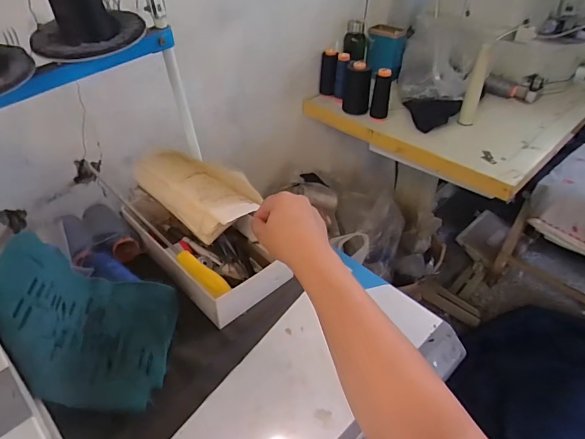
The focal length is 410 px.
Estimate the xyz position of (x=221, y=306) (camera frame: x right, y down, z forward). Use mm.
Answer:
(-85, 104, 493)

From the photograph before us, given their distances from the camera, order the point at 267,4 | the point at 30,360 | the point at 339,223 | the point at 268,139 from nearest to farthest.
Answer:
the point at 30,360, the point at 267,4, the point at 268,139, the point at 339,223

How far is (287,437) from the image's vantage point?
16.63 inches

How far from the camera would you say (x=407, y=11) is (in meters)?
1.23

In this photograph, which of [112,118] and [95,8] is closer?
[95,8]

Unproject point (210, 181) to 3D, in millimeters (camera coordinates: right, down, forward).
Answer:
(-126, -58, 628)

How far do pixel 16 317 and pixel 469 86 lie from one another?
924 mm

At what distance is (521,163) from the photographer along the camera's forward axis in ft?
2.68

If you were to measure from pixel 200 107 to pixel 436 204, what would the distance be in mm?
1163

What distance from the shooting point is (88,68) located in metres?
0.48

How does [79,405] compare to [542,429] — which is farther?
[542,429]

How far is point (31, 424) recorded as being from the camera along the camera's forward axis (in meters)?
0.32

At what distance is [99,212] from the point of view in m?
0.63

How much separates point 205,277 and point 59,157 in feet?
1.18

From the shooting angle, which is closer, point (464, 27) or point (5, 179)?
point (5, 179)

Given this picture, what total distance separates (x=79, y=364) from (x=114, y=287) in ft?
0.35

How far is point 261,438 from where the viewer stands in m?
0.42

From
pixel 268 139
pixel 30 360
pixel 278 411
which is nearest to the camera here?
pixel 30 360

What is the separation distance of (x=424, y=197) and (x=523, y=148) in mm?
364

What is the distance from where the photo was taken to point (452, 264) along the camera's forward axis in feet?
5.12

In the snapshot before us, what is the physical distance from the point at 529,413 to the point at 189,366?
1.18 metres

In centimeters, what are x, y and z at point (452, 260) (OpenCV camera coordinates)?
(60.5, 15.7, 155.9)

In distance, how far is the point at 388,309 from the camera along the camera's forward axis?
552 millimetres
